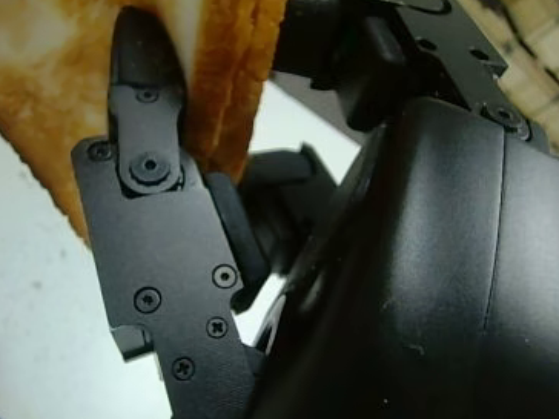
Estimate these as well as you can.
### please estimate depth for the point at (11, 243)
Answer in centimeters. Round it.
Estimated at 24 cm.

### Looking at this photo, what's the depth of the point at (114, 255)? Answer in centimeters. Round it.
Depth: 7 cm.

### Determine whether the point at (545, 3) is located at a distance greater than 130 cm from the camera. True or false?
True.

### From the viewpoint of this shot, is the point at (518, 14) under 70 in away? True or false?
False.

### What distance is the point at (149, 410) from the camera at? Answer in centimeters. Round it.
About 24 cm.

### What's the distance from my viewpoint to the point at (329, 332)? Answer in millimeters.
59 mm or so.

